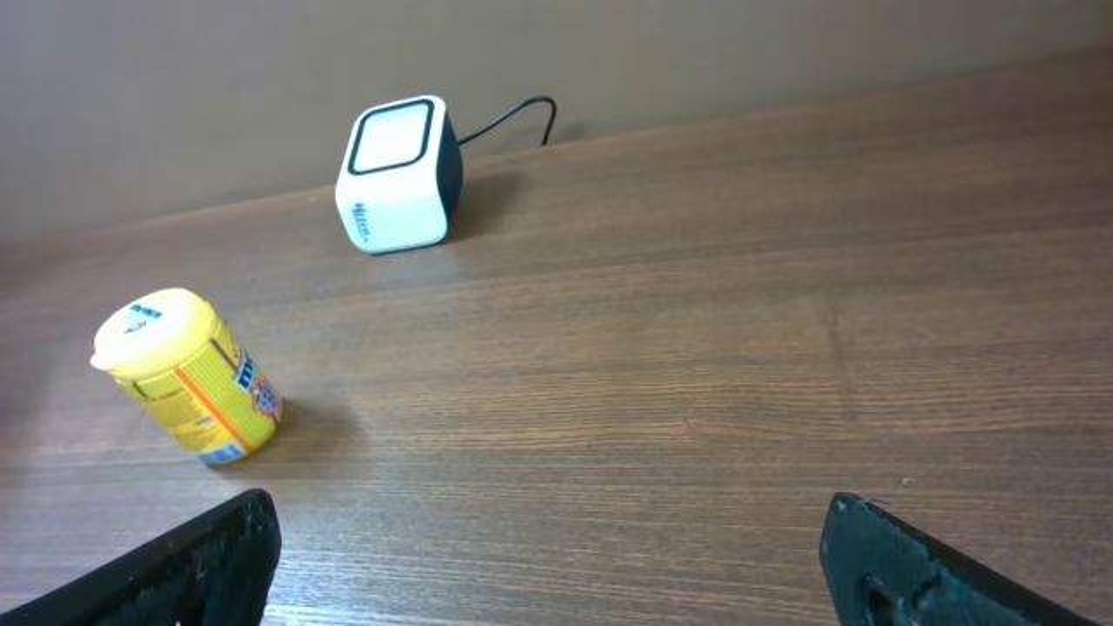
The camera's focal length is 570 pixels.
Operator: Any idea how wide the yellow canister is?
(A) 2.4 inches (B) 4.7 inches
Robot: (A)
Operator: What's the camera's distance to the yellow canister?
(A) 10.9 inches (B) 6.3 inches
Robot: (A)
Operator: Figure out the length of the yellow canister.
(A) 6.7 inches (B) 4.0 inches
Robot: (B)
